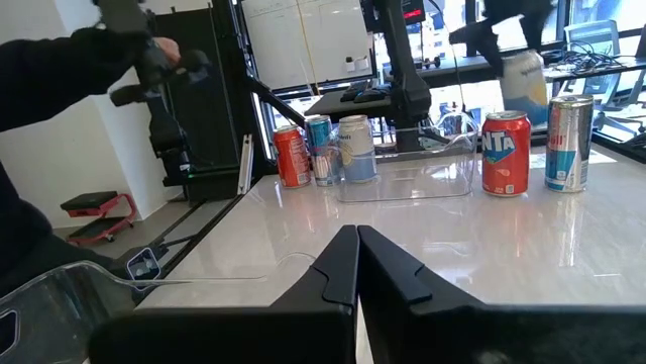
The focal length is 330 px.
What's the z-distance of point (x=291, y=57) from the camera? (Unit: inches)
171.6

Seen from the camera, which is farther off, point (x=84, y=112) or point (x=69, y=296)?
point (x=84, y=112)

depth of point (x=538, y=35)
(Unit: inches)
20.2

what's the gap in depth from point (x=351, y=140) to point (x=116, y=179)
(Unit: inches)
84.3

